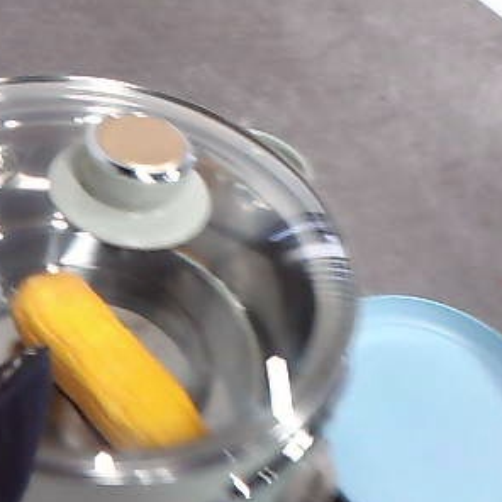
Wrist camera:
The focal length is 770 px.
Which image half, right or left, should the arm drop a lid in so it shares a side with the lid?
Answer:
left
If the robot turns its camera a little to the left, does the corn move toward the middle of the view?
Answer:
yes
To grab the lid from the side while staying clear of the corn, approach from its right or left side, camera's view?
Answer:
left
